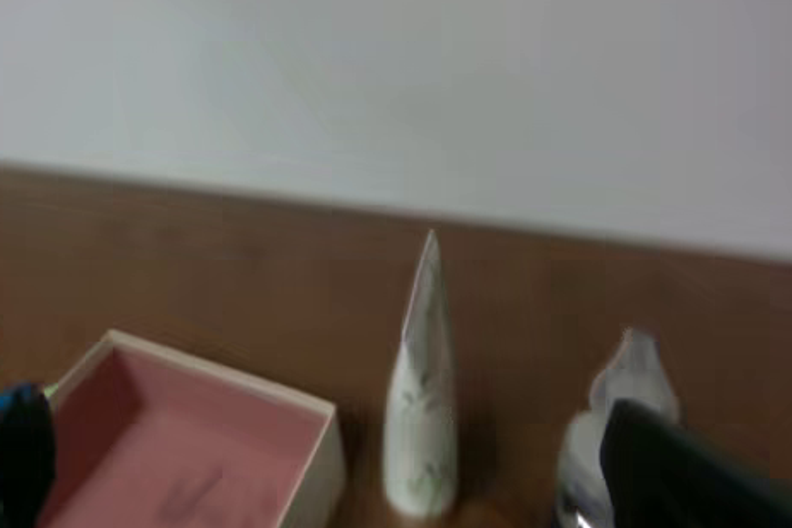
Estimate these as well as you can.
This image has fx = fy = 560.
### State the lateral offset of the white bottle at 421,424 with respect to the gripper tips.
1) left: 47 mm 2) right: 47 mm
2

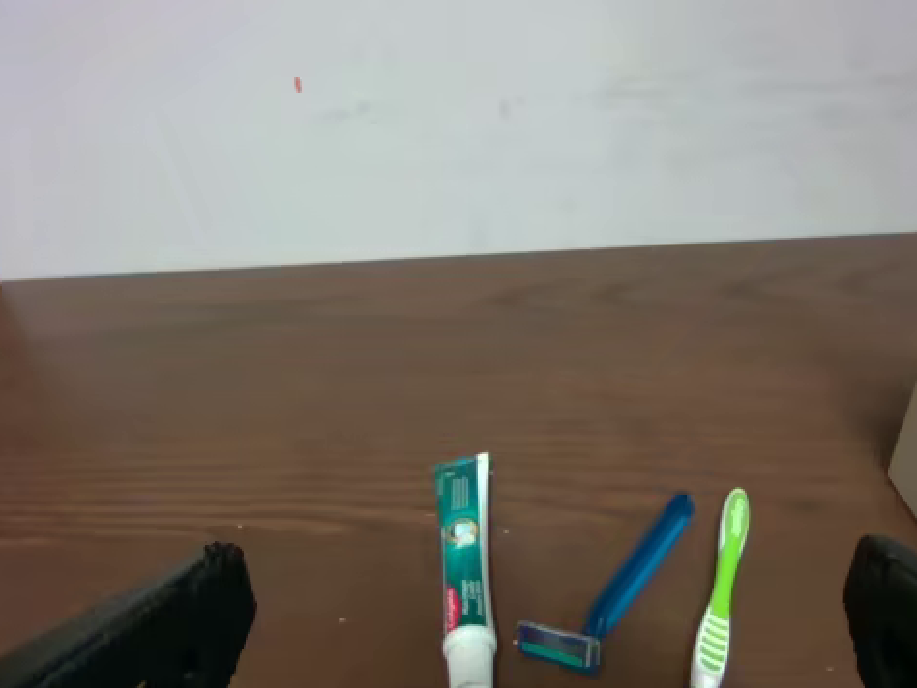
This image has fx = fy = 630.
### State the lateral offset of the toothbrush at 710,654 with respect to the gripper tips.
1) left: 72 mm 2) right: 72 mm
2

